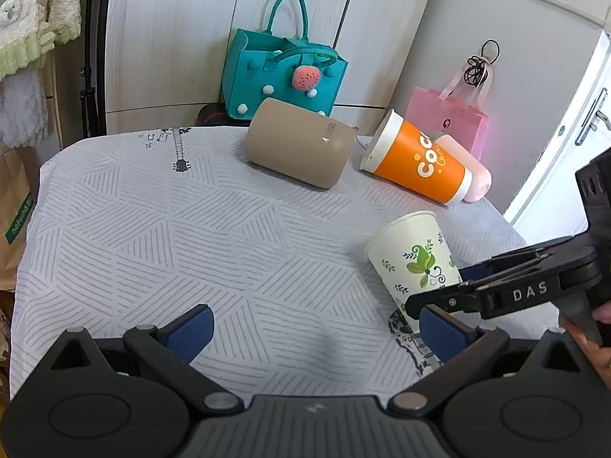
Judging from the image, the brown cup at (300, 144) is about 10.3 centimeters long.
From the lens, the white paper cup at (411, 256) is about 22.5 centimeters away.
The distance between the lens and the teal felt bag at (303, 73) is 70.3 centimeters.
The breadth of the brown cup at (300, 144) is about 7.1 centimeters.
